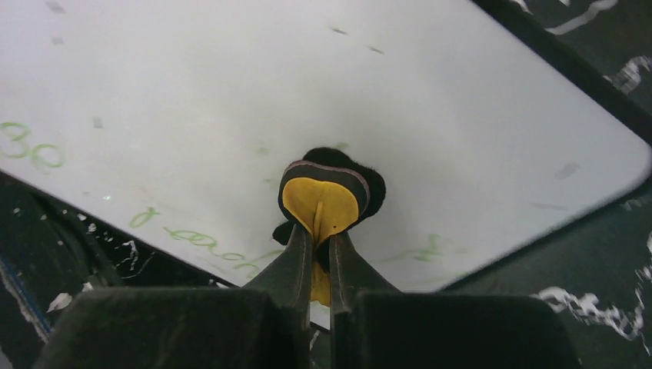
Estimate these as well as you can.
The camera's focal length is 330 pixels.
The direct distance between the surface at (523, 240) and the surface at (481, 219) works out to 2.1 cm.
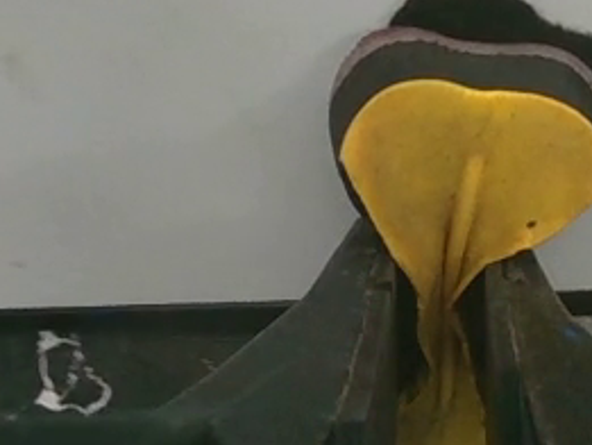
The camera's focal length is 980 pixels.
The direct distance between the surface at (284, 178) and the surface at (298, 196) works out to 0.4 cm.
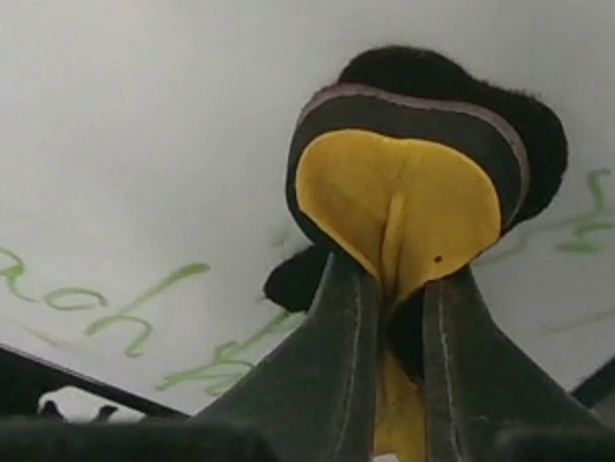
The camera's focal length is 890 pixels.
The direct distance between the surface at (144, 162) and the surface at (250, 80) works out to 3.0 cm.
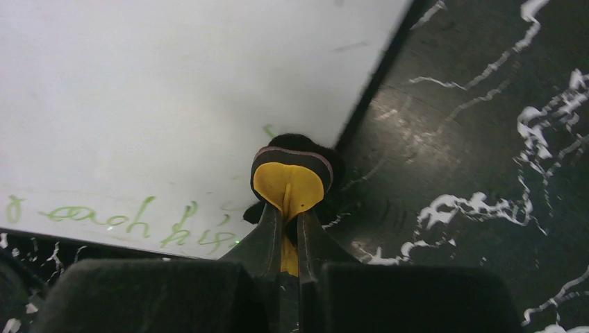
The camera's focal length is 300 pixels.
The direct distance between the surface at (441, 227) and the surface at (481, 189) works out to 3.4 cm.
